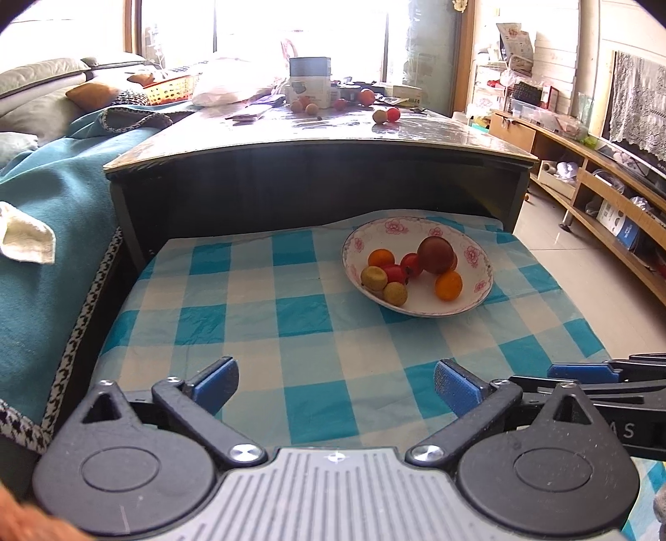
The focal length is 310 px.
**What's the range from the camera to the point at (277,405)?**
Around 0.250 metres.

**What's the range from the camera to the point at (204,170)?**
Around 0.348 metres.

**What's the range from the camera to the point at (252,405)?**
Around 0.247 metres.

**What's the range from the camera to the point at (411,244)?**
Around 0.407 metres.

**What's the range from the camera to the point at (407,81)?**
Around 2.297 metres.

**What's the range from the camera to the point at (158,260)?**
Around 0.380 metres.

